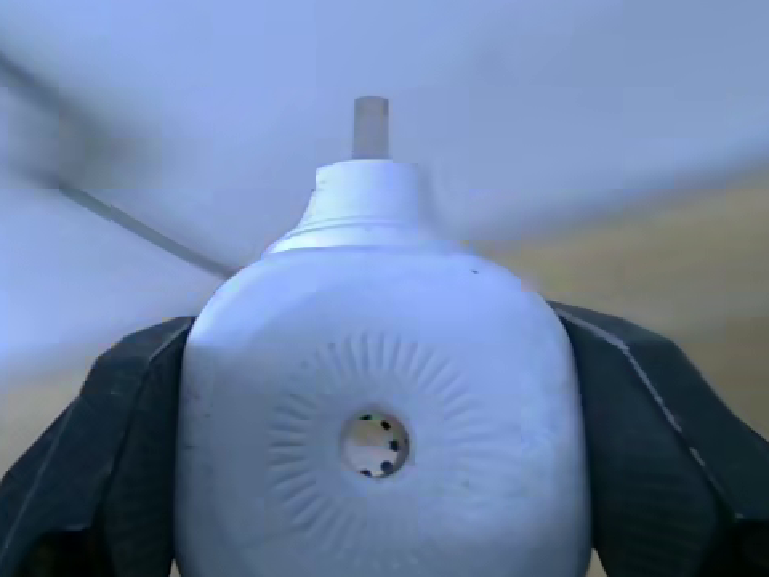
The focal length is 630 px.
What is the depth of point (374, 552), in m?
0.075
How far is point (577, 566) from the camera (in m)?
0.076
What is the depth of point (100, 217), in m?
0.353
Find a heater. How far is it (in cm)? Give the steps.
Pixel: (380, 443)
Edges: (183, 374), (575, 374)
Span in the image = 575 - 183 = 392 px
Physical span: about 5.2 cm
Distance = focal length * physical span / span in the image = 630 * 5.2 / 392 = 8.4 cm
